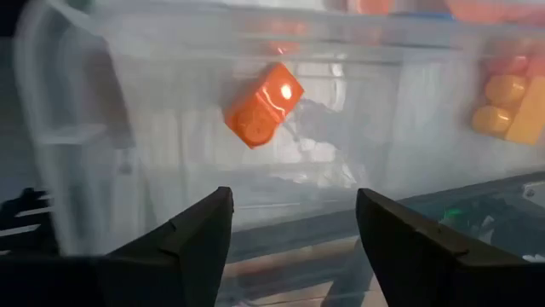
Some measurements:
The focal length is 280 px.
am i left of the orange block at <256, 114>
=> no
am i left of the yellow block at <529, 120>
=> yes
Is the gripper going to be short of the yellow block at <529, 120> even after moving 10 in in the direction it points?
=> no
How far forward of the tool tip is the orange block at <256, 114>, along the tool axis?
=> 0.096 m
